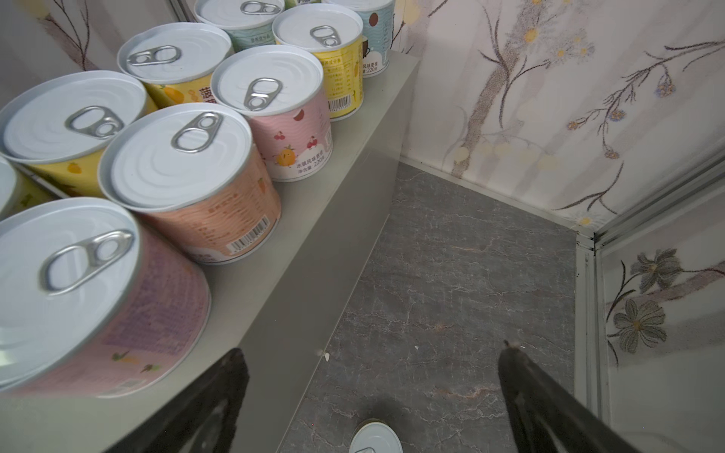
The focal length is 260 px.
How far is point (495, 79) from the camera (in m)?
0.515
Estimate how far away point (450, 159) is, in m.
0.692
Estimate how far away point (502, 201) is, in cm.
65.8
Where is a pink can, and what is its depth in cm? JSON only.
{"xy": [104, 302], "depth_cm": 10.0}
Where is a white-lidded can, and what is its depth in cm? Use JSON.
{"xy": [182, 168], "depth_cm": 13.6}
